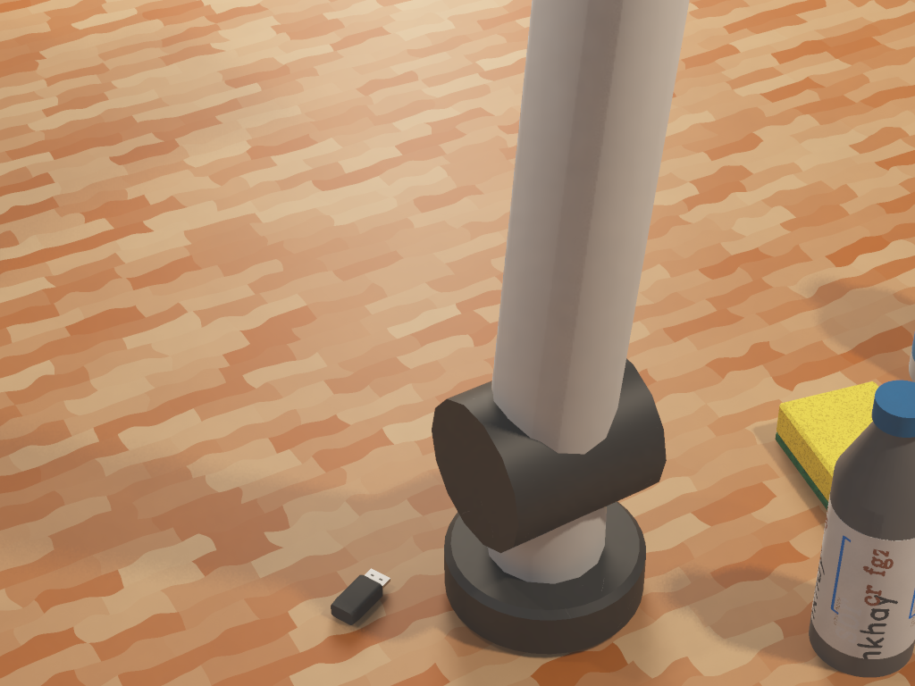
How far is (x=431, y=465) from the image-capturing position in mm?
1154

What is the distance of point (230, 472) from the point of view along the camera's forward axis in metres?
1.150

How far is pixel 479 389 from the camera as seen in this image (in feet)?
3.226

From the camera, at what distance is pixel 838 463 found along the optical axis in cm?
96.3

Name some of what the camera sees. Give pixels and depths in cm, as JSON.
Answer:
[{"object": "plug", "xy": [359, 597], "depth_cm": 105.0}]

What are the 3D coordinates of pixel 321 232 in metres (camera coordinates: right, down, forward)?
(-0.101, -0.082, 1.358)

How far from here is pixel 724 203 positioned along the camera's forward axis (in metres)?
1.383

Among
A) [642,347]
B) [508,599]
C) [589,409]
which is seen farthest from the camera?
[642,347]

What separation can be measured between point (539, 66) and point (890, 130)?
0.726m

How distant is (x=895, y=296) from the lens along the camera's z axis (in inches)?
50.76

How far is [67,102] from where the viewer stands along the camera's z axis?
59.43 inches

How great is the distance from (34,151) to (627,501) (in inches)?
23.60

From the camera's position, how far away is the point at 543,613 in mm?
1007

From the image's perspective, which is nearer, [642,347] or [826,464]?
[826,464]

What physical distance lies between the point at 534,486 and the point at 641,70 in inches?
9.99

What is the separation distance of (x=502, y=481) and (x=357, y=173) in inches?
20.39

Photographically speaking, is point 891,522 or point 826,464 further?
point 826,464

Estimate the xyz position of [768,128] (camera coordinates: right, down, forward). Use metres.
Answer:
(0.248, -0.172, 1.467)
